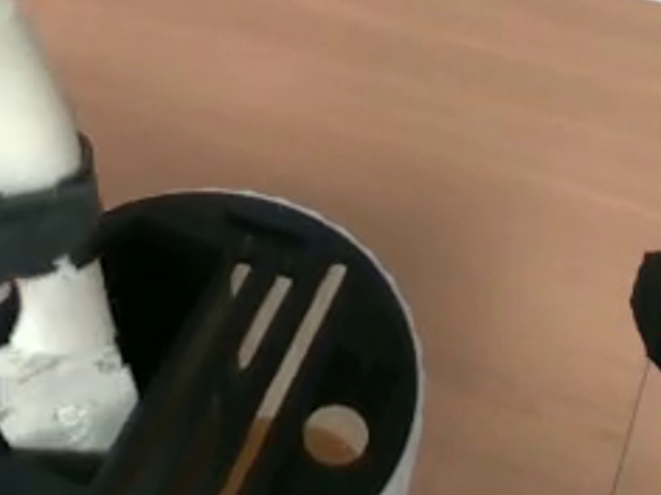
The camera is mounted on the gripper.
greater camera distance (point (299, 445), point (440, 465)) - point (440, 465)
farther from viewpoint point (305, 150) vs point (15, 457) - point (305, 150)
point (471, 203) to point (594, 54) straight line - 16 centimeters
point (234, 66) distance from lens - 70 centimeters
